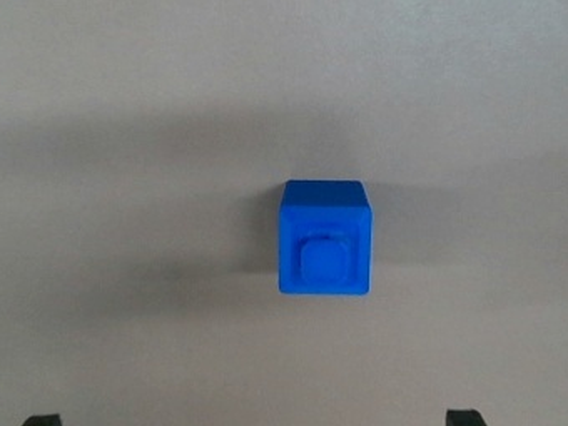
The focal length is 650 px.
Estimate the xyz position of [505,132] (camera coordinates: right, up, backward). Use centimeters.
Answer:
(12.8, 4.7, -36.7)

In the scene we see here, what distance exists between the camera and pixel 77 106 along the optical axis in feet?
1.23

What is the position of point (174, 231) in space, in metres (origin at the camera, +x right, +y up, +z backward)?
(-0.066, -0.011, -0.391)

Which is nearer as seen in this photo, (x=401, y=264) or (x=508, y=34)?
(x=508, y=34)

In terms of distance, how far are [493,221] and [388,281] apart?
0.07 metres

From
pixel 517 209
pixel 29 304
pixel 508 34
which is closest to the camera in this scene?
pixel 508 34

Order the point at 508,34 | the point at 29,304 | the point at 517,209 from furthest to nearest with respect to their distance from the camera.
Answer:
the point at 29,304, the point at 517,209, the point at 508,34

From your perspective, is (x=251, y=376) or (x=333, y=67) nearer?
(x=333, y=67)

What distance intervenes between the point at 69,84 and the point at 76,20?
0.04 meters

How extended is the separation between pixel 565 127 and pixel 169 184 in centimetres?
23.3

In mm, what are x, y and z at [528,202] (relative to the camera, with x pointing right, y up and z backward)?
(145, 6, -376)

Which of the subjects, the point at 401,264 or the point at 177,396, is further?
the point at 177,396

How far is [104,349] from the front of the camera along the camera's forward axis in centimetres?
41.1

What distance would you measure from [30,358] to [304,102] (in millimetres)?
236

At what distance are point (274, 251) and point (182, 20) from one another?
0.14m

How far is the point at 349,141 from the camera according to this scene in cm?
37.3

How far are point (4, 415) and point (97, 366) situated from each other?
0.07 meters

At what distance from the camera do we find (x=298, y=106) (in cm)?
37.0

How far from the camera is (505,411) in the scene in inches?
16.08

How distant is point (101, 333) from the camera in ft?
1.34

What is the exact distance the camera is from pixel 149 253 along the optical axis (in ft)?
1.29

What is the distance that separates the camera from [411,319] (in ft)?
1.30

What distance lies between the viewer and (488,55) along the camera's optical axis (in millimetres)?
358
